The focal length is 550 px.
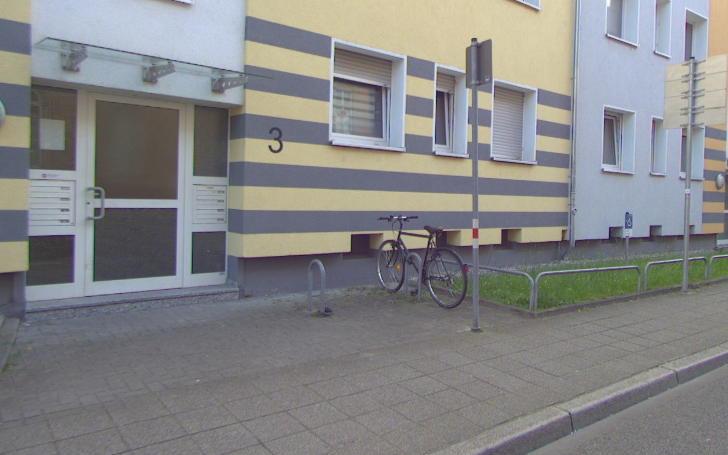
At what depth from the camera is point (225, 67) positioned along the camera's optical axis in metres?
6.49

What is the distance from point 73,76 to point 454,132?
549cm

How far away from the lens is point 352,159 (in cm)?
756

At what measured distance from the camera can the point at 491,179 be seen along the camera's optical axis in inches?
363

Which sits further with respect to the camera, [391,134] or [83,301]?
[391,134]

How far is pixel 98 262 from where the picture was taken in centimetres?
624

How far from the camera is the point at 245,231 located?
6.69 meters

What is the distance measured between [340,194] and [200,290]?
6.99ft

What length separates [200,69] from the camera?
6.31 m

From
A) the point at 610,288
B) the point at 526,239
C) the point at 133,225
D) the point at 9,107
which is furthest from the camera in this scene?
the point at 526,239

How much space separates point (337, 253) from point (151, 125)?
3171mm

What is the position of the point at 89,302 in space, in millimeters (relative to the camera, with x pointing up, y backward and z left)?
(-718, -5893, 2750)

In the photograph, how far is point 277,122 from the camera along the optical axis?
6829 millimetres

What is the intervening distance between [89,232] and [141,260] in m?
0.62

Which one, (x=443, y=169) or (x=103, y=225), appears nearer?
(x=103, y=225)

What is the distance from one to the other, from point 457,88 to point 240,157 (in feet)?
13.1

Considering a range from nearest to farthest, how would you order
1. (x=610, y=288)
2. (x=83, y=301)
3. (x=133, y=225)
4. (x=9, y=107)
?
(x=9, y=107) < (x=83, y=301) < (x=133, y=225) < (x=610, y=288)

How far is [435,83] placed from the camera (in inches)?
327

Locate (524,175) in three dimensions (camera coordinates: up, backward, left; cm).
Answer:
(91, -976, -293)

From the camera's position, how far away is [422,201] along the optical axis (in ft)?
27.4

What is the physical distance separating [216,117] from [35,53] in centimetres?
198

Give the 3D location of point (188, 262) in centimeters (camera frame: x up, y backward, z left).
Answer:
(-40, -681, 207)

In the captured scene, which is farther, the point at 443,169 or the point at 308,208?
the point at 443,169
